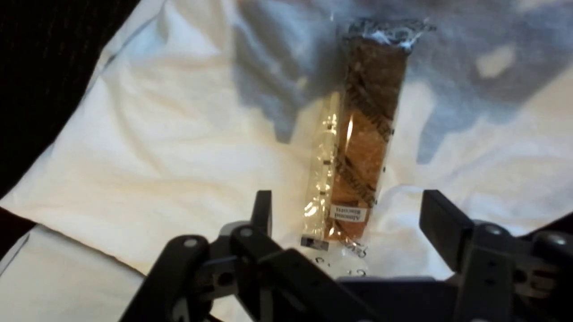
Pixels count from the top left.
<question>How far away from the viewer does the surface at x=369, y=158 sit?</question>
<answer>Depth: 16.4 cm.</answer>
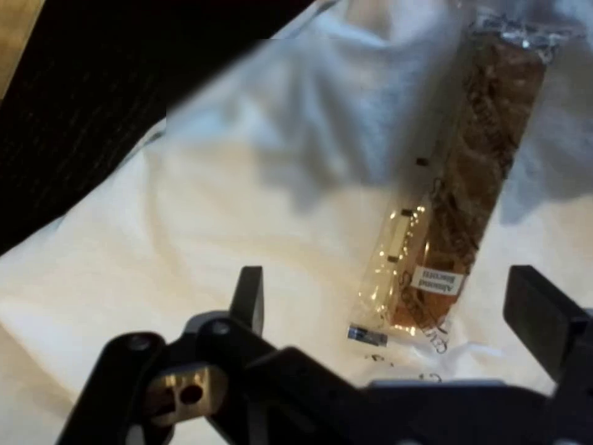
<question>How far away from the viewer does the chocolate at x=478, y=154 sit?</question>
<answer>Depth: 17.5 cm.</answer>
